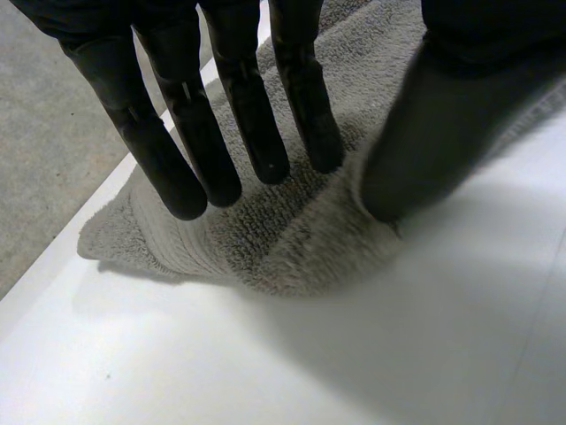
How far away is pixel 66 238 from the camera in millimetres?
421

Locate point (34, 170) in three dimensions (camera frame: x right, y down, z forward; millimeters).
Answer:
(-334, -60, 459)

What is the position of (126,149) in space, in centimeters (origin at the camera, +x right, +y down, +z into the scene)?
(-23.9, -10.1, 52.7)

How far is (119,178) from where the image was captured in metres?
0.474

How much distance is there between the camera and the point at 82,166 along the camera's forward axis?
494 millimetres

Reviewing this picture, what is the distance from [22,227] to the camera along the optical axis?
0.459 meters

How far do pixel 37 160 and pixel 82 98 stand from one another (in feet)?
0.344

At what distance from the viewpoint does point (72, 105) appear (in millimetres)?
477

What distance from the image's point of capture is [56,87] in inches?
18.22

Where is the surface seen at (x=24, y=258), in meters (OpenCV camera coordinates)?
(-0.350, 0.059, 0.464)

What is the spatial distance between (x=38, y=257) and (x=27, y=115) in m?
0.189

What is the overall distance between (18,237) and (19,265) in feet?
0.123

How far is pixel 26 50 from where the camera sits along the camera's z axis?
1.440 ft

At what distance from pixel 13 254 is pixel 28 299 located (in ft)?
0.493

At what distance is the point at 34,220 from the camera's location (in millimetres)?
466

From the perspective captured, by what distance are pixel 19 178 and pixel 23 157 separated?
2.8 cm

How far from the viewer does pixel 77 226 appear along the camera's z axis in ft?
1.483
